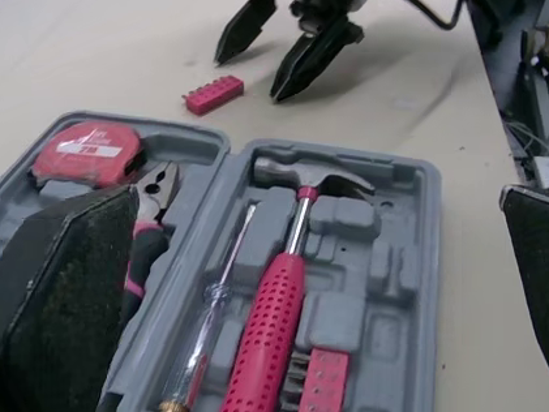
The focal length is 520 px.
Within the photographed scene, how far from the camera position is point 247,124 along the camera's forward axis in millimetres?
374

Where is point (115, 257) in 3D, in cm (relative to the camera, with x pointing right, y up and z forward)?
(-2.7, -0.9, 8.7)

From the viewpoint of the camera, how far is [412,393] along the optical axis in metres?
0.195

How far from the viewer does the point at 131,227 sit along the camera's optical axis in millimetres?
99

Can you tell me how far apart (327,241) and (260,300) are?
0.057 metres

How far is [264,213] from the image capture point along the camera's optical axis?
0.916 ft

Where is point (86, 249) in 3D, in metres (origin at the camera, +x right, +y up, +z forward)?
(-0.027, -0.006, 0.074)

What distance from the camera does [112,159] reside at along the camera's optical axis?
307 millimetres

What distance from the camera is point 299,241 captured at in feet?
0.860

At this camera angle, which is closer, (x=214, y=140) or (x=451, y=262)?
(x=451, y=262)

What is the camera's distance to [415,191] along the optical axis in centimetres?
30.0

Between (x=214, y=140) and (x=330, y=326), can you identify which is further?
(x=214, y=140)

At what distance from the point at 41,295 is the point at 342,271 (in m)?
0.202

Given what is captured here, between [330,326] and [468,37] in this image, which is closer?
[330,326]

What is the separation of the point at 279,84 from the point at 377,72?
92 millimetres

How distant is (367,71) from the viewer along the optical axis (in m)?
0.430

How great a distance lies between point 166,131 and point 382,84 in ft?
0.596

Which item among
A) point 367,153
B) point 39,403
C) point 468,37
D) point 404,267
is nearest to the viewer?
point 39,403

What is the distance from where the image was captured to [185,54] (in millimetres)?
469

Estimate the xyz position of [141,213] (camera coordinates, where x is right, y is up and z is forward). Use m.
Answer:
(-0.072, -0.004, 0.280)

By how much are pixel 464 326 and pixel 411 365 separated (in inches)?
1.63

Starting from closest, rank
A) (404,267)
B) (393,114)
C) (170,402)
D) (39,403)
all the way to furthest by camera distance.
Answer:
(39,403), (170,402), (404,267), (393,114)

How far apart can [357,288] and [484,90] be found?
24.1 centimetres
